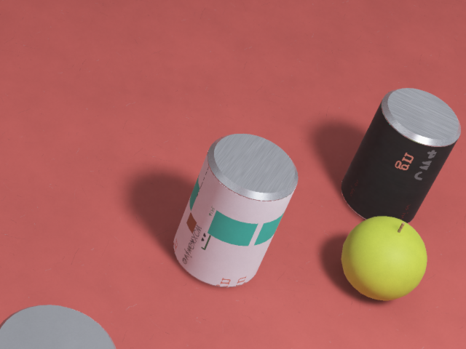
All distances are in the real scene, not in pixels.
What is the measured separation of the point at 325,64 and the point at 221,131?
0.18m

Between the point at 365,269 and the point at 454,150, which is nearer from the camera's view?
the point at 365,269

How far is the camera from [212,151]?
0.97 m

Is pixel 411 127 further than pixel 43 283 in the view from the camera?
Yes

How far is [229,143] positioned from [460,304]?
10.52 inches

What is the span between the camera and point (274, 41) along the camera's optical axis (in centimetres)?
129.7

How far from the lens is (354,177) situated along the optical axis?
1.12m

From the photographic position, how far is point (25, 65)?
1.15 m

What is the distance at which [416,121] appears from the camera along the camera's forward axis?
1077 millimetres

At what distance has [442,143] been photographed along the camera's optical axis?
106.9cm

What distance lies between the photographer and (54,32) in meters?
1.20

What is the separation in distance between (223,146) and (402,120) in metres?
0.18

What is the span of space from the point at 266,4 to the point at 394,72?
15.5cm

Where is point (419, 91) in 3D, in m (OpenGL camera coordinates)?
(0.165, 0.073, -1.110)

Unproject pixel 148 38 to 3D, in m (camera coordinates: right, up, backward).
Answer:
(-0.084, 0.135, -1.236)

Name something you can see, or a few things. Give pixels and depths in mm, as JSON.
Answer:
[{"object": "can", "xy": [400, 155], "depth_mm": 1076}]

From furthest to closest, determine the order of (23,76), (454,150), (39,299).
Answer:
(454,150)
(23,76)
(39,299)

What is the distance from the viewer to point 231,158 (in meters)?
0.97
